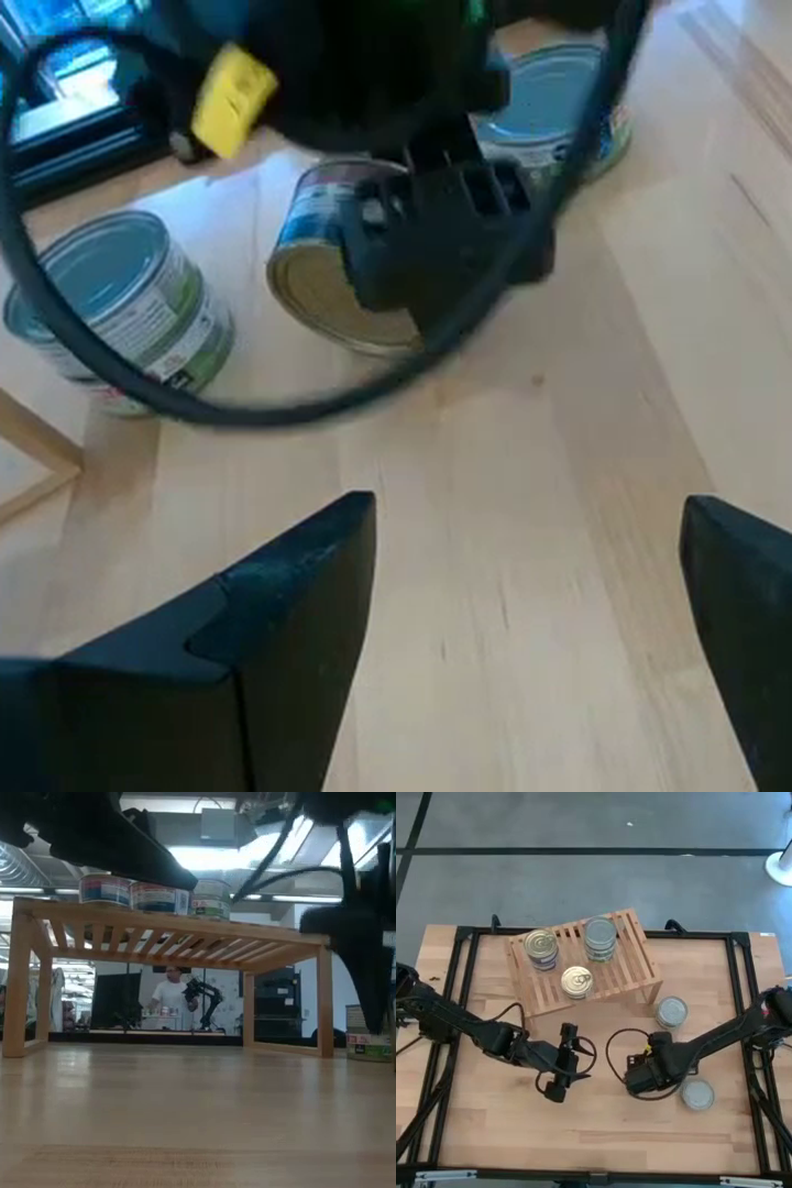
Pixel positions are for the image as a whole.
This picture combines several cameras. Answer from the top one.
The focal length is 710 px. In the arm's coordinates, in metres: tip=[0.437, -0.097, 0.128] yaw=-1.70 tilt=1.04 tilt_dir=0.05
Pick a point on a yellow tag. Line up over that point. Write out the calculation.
Yellow tag: pixel (234, 93)
Going straight down, the gripper lands at: (635, 739)
Offset right in the image ≈ -0.072 m
Offset up in the image ≈ 0.136 m
Image right, in the arm's axes = (cos(yaw), sin(yaw)) = (cos(-1.70), sin(-1.70)) = (-0.129, -0.992)
Image up, in the arm's axes = (-sin(yaw), cos(yaw)) = (0.992, -0.129)
Move = offset right * image right + offset up * image up = -0.072 * (-0.129, -0.992) + 0.136 * (0.992, -0.129) = (0.144, 0.054) m
Goal = tip + move = (0.437, -0.097) + (0.144, 0.054) = (0.581, -0.043) m
Length of the move = sqrt(0.144^2 + 0.054^2) = 0.154 m
Lined up before the move (within 0.02 m)? 0.154 >= 0.02, so no
